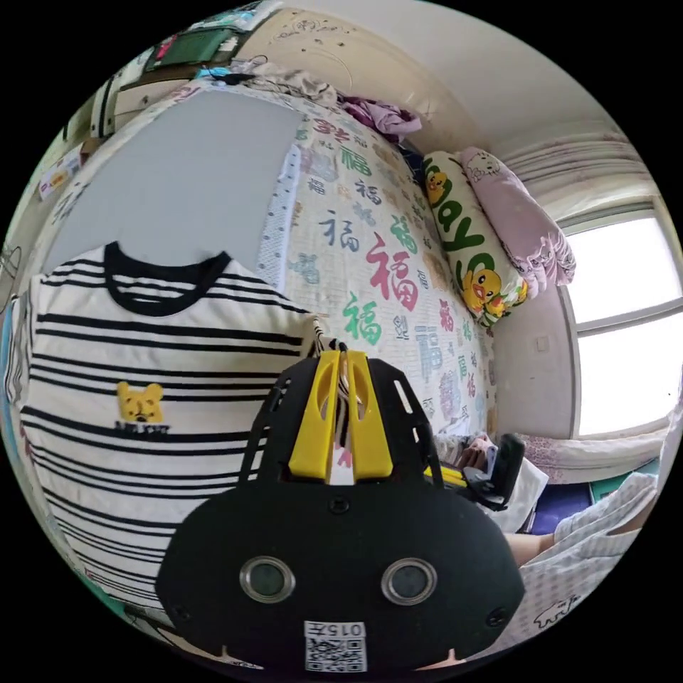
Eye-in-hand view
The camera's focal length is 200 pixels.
<question>So how far is the point at (198, 196) from the point at (203, 444)? Measure in centimeters.</question>
<answer>43.9cm.</answer>
<question>What's the distance between the point at (349, 194) and the point at (413, 191)? Measure in centimeters.</question>
<answer>57.4cm.</answer>
<question>Depth comparison between the point at (363, 305) and the point at (413, 191): which is farther?</question>
<answer>The point at (413, 191).</answer>
<question>Give me the direct distance from the point at (415, 198) to the point at (213, 425). Measure in centimeters.</question>
<answer>116.2cm.</answer>
<question>Let me know the depth of the point at (349, 194). Measure in centimeters.</question>
<answer>49.8cm.</answer>
